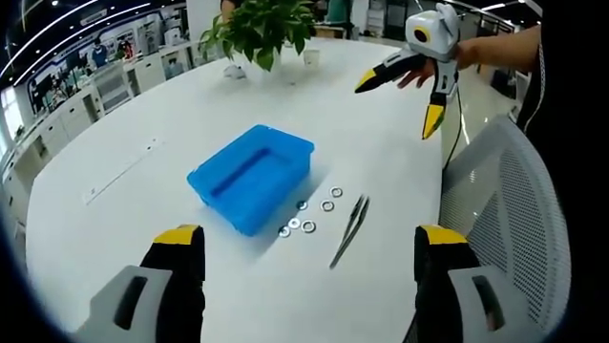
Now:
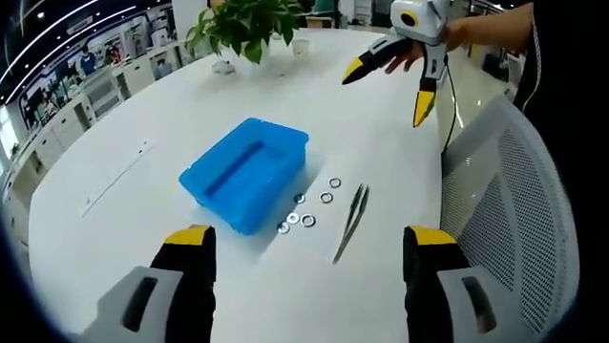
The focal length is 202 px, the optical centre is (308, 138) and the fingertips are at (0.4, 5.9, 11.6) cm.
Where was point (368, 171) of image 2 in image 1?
[371, 182]
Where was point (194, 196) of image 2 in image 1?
[200, 195]
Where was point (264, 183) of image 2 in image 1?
[269, 188]
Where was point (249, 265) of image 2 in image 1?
[249, 265]
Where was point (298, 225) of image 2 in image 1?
[299, 230]
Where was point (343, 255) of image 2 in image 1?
[340, 261]
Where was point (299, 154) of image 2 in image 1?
[304, 162]
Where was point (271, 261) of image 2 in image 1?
[271, 263]
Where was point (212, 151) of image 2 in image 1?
[220, 154]
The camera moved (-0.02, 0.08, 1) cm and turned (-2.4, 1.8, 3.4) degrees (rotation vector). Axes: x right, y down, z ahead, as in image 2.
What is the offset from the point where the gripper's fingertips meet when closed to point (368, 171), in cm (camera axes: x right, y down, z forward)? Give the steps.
Same point in image 1: (371, 182)
Lens distortion: small
Without the rotation = (371, 182) rotated by (2.4, -1.8, -3.4) degrees = (366, 169)
Parallax in x = 366 - 368 = -2 px, too small to triangulate
Depth by eye: about 30.3 cm
Right of the camera: about 9.4 cm
Down from the camera: about 5.2 cm
From the fingertips = (right, down, depth) - fingertips = (9.4, 5.2, 30.3) - (0.4, 5.9, 11.6) = (9.0, -0.7, 18.7) cm
Would the fingertips close on that exact spot? no
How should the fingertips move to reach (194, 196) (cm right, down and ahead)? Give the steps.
Same point in image 1: (200, 195)
Lens distortion: too large to triangulate
Depth by eye: about 21.2 cm
Right of the camera: about -14.1 cm
Down from the camera: about 7.1 cm
From the fingertips = (right, down, depth) - fingertips = (-14.1, 7.1, 21.2) - (0.4, 5.9, 11.6) = (-14.5, 1.2, 9.6) cm
Would the fingertips close on that exact spot? no
